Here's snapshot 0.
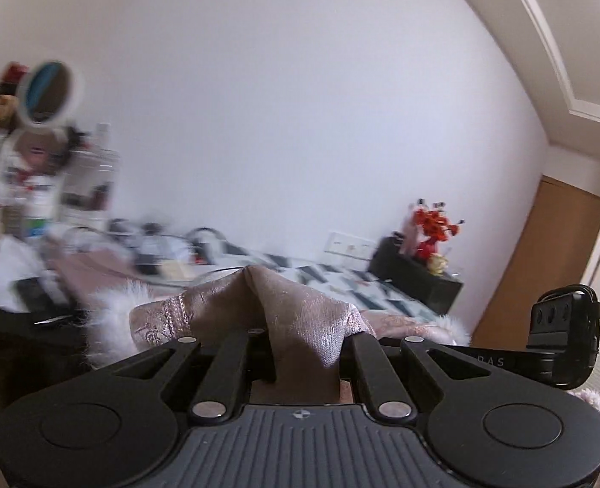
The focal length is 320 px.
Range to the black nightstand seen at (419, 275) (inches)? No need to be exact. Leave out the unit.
55
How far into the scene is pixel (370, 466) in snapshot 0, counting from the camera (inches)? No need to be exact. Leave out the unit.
2
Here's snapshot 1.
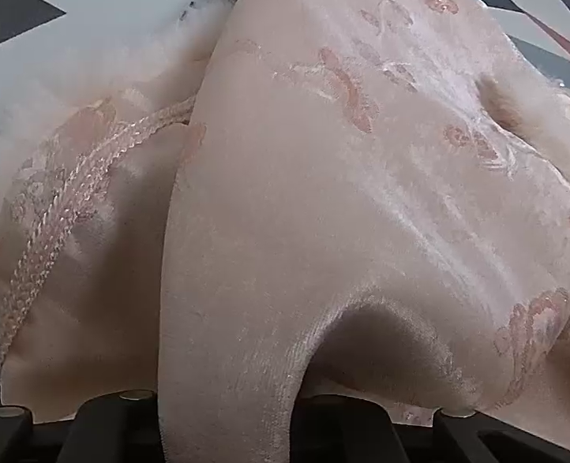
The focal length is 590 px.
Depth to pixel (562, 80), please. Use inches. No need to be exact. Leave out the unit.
16
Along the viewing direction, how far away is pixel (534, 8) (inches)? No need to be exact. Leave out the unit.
19
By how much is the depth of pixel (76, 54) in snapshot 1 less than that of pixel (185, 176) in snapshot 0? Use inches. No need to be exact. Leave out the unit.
28
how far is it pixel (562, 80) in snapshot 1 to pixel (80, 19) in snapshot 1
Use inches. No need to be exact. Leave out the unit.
14
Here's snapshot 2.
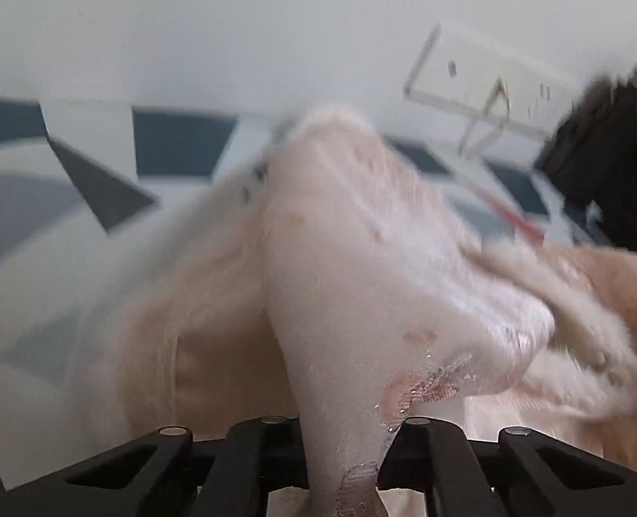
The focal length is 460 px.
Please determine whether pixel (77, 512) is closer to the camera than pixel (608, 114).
yep
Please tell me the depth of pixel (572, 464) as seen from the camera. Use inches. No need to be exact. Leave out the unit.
3
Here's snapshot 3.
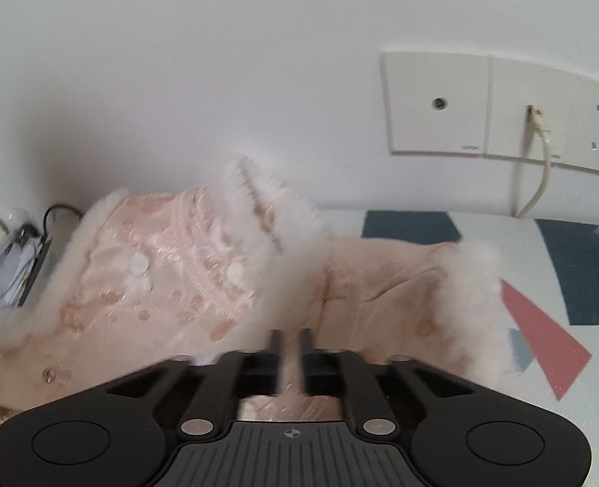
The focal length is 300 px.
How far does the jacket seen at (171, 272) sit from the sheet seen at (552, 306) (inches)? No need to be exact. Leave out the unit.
13
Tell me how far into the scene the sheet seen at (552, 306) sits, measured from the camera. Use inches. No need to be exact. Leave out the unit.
7
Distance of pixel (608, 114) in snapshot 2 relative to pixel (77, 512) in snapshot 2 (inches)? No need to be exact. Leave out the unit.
30
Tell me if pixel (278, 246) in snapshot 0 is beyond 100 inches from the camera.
nope
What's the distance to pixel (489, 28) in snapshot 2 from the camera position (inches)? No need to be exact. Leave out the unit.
19
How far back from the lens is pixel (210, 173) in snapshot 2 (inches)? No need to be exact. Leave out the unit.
15
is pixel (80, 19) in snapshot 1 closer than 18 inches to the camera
yep
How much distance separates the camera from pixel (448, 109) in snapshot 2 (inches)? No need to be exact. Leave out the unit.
22
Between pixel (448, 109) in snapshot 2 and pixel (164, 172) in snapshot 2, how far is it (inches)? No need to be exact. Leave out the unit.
15
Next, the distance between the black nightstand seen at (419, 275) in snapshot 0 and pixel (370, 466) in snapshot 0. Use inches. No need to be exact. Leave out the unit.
58
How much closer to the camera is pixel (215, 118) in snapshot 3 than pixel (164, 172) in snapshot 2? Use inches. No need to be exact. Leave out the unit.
4
